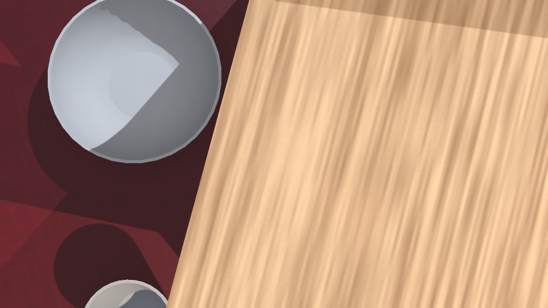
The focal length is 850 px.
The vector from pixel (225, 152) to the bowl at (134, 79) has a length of 591 mm.
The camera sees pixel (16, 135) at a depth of 907 mm.
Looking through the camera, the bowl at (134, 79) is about 908 mm away.
